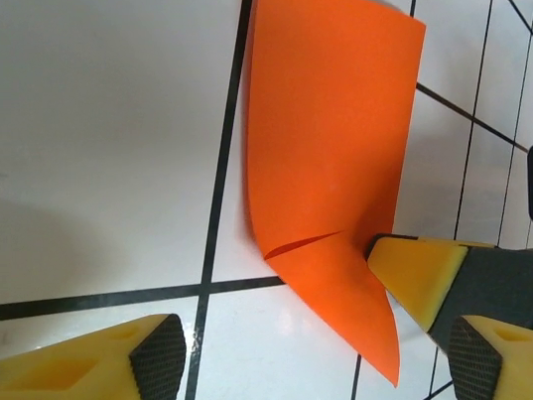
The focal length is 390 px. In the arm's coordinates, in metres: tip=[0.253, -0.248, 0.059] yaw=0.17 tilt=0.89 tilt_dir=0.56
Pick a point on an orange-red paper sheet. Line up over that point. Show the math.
Orange-red paper sheet: at (337, 54)
Where the gripper would land: (198, 278)
Offset right in the image ≈ 0.066 m
Offset up in the image ≈ 0.078 m
Image right, in the arm's axes = (cos(yaw), sin(yaw)) = (cos(0.17), sin(0.17)) = (0.986, 0.169)
Image up, in the arm's axes = (-sin(yaw), cos(yaw)) = (-0.169, 0.986)
Move = offset right × image right + offset up × image up = 0.066 × (0.986, 0.169) + 0.078 × (-0.169, 0.986) = (0.052, 0.088) m
New position = tip + move = (0.253, -0.248) + (0.052, 0.088) = (0.305, -0.160) m
Length of the move = √(0.052² + 0.088²) = 0.102 m
Lined up before moving (within 0.02 m)? 0.102 ≥ 0.02, so no
